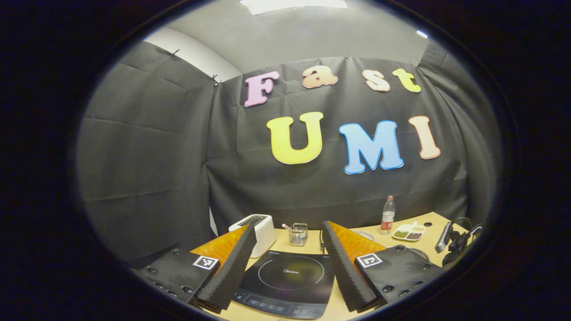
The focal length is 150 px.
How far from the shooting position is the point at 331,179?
2.541 feet

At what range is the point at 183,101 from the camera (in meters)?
0.799

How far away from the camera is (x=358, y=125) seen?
2.459ft

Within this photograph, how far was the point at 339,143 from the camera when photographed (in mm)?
776

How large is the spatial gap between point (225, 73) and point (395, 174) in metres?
2.598

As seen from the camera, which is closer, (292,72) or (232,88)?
(292,72)

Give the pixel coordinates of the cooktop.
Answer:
(290, 278)

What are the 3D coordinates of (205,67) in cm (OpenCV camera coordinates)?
(-112.0, -153.6, 132.4)

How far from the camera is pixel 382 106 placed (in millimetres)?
709

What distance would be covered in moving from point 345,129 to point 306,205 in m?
0.567

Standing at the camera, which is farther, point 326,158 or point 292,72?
point 292,72

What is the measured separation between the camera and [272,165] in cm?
86.6

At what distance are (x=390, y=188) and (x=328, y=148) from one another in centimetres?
47.0

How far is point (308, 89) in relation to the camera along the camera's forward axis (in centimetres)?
85.5

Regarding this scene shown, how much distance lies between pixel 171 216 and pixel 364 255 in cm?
95.5

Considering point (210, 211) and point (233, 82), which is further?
point (233, 82)

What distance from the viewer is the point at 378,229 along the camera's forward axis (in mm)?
585

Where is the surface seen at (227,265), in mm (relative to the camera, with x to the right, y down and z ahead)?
(-39, 78, 66)
